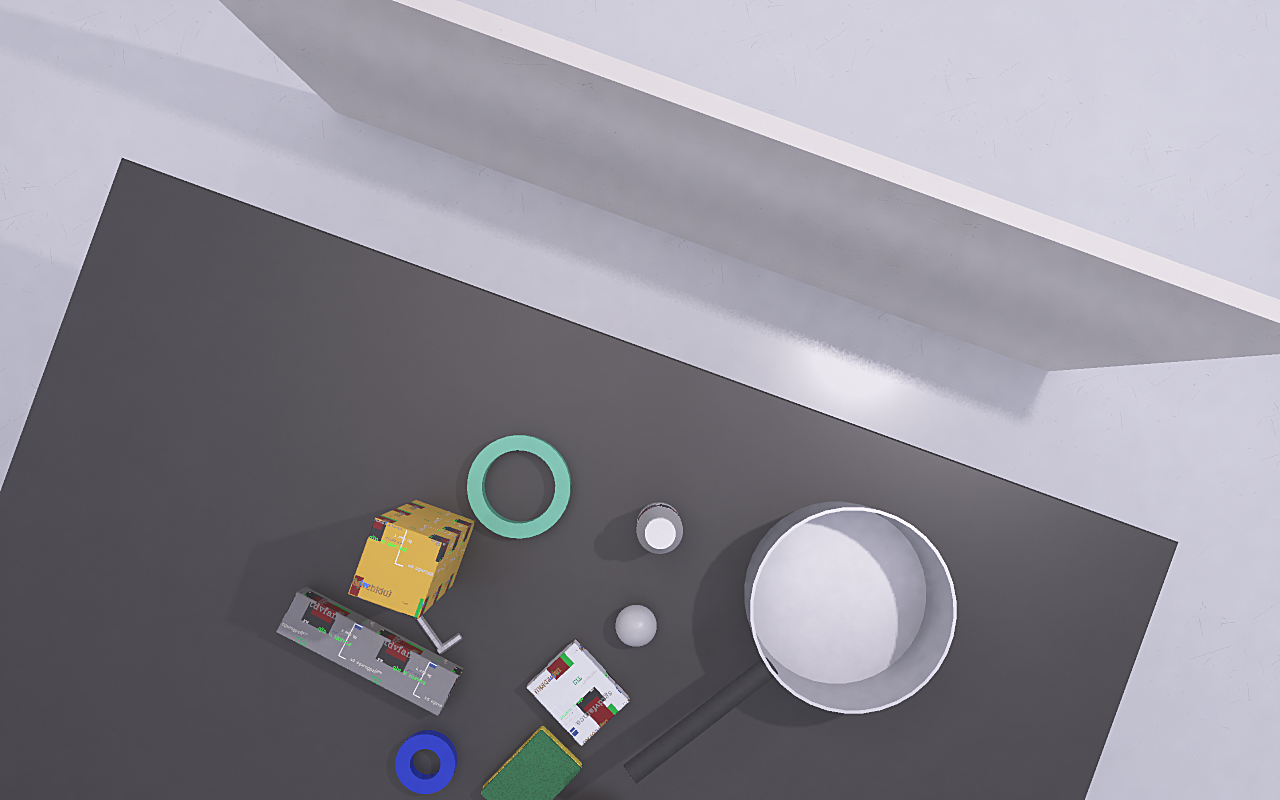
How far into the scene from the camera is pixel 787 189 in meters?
1.457

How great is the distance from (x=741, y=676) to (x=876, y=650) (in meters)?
0.185

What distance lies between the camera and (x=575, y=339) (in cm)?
143.3

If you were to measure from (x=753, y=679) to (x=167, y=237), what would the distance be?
75.9cm

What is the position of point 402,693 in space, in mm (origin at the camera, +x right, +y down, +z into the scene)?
(-243, 300, 1393)

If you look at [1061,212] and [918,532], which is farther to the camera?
[1061,212]

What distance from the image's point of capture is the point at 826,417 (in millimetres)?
1433

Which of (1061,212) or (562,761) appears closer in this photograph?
(562,761)

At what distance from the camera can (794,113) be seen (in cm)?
217.0

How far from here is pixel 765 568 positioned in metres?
1.428

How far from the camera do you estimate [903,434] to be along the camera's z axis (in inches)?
85.40

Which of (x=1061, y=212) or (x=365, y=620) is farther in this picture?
(x=1061, y=212)

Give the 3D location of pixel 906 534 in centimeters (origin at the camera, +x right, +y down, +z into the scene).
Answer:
(27.5, 13.9, 140.5)

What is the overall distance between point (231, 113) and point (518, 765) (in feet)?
4.088

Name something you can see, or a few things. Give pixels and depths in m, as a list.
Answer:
- box (370, 650): 1.393 m

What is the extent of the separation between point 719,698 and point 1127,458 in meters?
1.125

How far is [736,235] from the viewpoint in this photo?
1.924 m

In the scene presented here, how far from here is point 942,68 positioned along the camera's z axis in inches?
85.43
